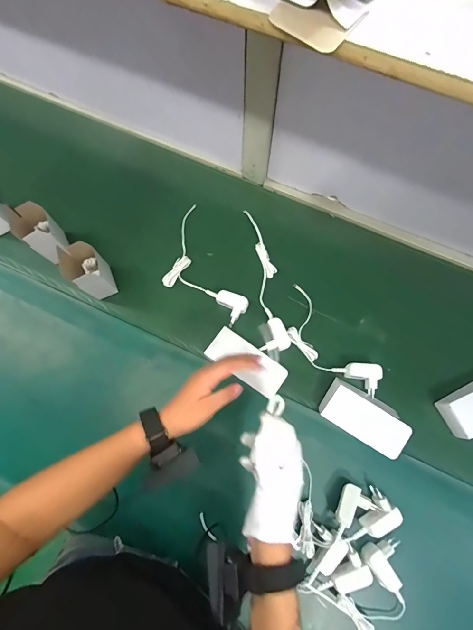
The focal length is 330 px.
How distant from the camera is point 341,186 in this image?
681 millimetres

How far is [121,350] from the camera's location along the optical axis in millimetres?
646

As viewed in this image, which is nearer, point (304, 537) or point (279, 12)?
point (279, 12)

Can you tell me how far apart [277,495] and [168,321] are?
15.20 inches

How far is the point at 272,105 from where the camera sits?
1.873 ft

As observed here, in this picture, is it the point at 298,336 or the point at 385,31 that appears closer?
the point at 385,31

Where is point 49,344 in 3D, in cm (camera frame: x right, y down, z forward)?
(-36.7, 5.7, 65.4)

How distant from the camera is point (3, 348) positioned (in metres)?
0.653

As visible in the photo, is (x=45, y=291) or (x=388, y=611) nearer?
(x=388, y=611)

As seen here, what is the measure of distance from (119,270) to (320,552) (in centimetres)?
62.4

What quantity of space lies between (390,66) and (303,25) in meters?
0.076

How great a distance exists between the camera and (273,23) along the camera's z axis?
0.266m

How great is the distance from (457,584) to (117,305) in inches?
31.52

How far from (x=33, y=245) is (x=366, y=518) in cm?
74.3

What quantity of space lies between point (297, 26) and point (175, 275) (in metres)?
0.474

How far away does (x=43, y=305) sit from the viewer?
2.206 ft

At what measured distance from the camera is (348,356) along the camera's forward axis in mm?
631

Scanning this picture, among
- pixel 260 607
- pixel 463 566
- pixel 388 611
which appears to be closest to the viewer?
pixel 260 607

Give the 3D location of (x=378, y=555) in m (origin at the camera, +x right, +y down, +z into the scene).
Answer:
(0.219, 0.371, 0.513)

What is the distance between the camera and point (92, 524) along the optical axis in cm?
53.1

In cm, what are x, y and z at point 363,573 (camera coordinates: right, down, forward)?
(19.4, 39.6, 51.0)

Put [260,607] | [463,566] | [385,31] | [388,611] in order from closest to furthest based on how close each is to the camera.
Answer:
1. [385,31]
2. [260,607]
3. [388,611]
4. [463,566]

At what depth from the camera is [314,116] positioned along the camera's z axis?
0.575 metres
